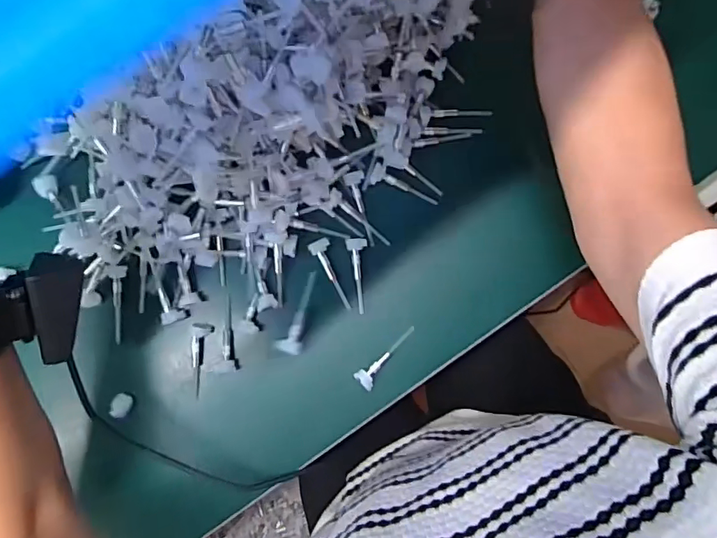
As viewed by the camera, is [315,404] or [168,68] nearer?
[168,68]

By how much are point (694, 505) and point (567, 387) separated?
1.494 ft

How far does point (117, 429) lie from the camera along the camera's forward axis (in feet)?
1.413

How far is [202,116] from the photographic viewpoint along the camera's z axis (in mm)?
368

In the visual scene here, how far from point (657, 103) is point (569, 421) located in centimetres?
21.2

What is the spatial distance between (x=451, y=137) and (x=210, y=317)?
0.266 m

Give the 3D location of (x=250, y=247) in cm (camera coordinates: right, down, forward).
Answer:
(-9.1, -1.8, 42.3)

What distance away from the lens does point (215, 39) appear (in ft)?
1.080

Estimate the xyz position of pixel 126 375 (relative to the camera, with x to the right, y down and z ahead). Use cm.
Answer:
(-20.2, 9.3, 43.8)

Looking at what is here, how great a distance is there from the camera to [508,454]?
1.096 feet

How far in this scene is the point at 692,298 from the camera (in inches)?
10.27

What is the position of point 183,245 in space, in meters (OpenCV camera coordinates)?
(-0.147, -0.020, 0.423)

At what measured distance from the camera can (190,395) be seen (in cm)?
43.3

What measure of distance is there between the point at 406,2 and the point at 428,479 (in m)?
0.355

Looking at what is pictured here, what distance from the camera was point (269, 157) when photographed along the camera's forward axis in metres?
0.416

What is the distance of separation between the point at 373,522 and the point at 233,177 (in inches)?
11.21

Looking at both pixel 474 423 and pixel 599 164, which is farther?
pixel 474 423

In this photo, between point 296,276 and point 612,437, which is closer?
point 612,437

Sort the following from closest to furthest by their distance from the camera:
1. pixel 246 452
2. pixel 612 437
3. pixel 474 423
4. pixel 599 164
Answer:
1. pixel 612 437
2. pixel 599 164
3. pixel 246 452
4. pixel 474 423

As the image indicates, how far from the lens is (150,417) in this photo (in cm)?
43.7

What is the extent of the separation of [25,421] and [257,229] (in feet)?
0.688

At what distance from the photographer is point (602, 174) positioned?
327 millimetres

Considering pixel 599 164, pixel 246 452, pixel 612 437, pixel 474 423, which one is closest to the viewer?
pixel 612 437
